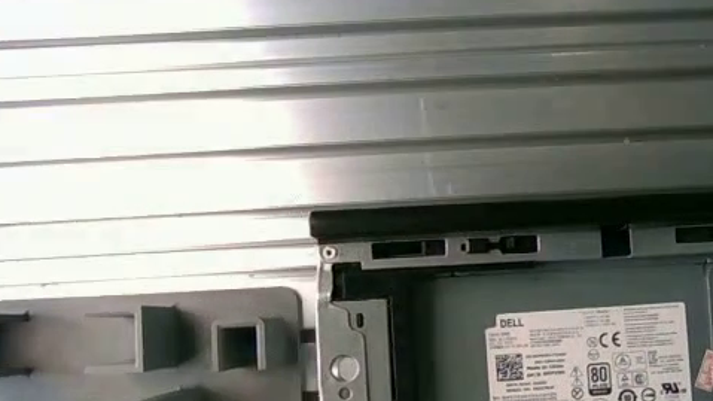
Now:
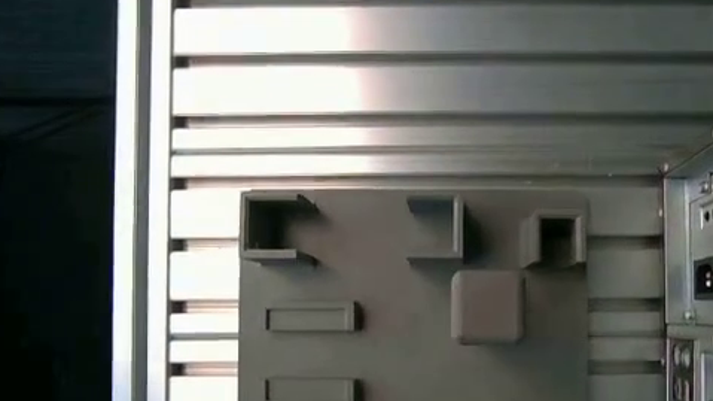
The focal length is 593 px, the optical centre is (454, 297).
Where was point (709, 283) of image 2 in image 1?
hidden
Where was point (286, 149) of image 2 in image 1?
[0, 259]
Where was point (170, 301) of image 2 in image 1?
out of view
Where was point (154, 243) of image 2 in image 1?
out of view
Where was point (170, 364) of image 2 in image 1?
out of view
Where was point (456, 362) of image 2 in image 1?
out of view
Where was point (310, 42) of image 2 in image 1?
[19, 149]
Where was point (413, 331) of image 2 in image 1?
out of view
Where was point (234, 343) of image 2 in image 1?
out of view
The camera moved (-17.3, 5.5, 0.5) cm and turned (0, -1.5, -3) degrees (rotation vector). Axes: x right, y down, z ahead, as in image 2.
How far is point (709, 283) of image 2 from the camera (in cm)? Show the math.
In image 1: hidden, so can't triangulate
Estimated depth: about 33.3 cm
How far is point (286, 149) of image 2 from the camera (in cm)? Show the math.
In image 1: (0, 259)
Lens distortion: too large to triangulate
Estimated depth: about 37.9 cm
